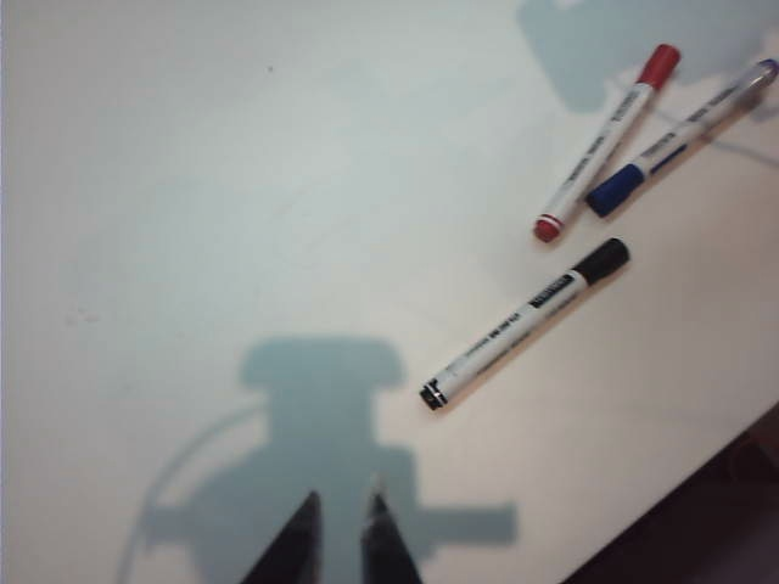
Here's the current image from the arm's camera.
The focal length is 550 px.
The distance between the lens and the black-capped marker located at x=610, y=256 is 315 mm.
Measured against the claw, the blue-capped marker located at x=610, y=195 lies right.
Horizontally, the black-capped marker located at x=610, y=256 is offset from the gripper to the right.
The remaining forward travel before the fingers are even with the blue-capped marker located at x=610, y=195 is 246 mm.
